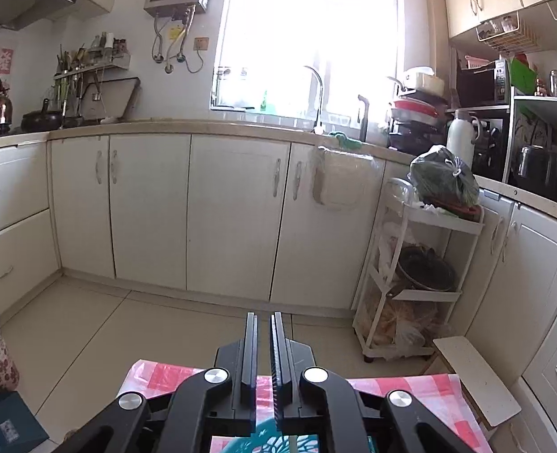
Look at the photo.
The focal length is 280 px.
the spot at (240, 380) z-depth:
7.7 cm
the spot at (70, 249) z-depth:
108.6 cm
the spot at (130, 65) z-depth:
129.3 cm
